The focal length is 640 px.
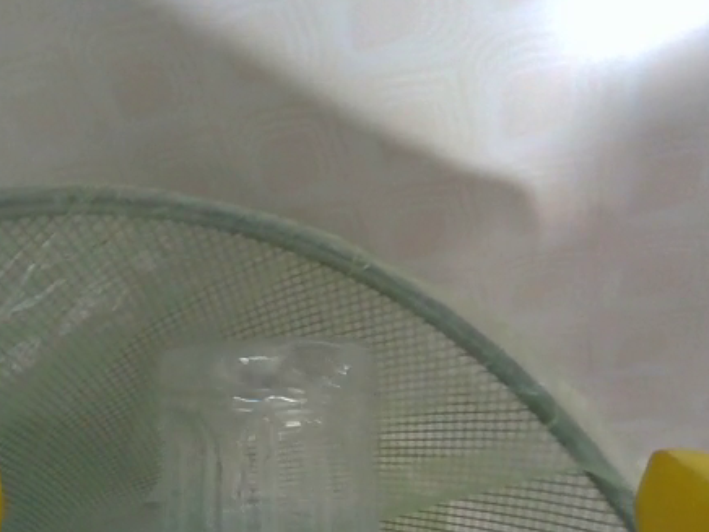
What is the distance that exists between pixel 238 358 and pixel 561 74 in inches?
5.78

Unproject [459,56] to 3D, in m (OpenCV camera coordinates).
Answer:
(0.036, -0.072, 0.224)

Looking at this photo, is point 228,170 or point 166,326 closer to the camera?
point 166,326

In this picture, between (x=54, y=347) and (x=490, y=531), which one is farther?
(x=490, y=531)

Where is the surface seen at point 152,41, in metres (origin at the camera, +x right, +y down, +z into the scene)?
(-0.073, -0.080, 0.225)

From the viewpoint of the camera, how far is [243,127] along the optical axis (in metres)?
0.246

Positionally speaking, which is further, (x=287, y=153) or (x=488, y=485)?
(x=287, y=153)

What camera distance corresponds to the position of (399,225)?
272mm

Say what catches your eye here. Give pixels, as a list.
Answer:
- clear bottle (269, 513)

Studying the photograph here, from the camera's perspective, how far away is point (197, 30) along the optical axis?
0.727 ft

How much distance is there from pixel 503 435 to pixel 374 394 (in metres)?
0.043

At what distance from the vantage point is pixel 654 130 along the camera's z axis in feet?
0.782

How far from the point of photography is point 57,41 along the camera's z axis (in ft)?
0.742

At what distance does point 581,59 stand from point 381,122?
0.072 metres

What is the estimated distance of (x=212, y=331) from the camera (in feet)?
0.623

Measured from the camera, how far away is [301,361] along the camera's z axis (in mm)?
196

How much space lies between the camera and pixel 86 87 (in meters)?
0.237

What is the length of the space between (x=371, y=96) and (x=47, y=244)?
0.129 metres
